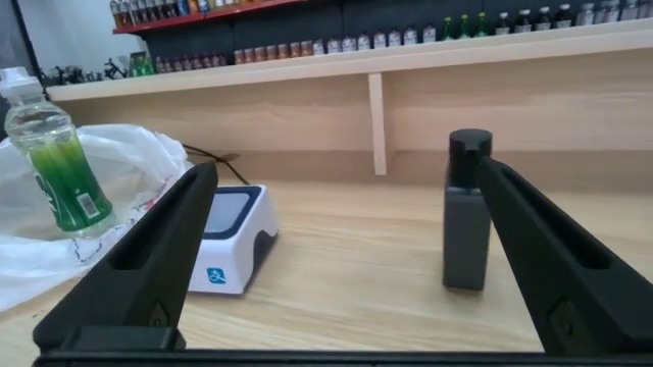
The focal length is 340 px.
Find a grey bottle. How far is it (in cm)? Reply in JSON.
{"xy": [467, 218], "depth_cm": 25.6}
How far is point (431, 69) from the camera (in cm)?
53.0
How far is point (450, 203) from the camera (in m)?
0.256
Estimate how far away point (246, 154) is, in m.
0.708
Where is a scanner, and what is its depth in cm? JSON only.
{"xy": [230, 250], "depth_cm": 31.1}
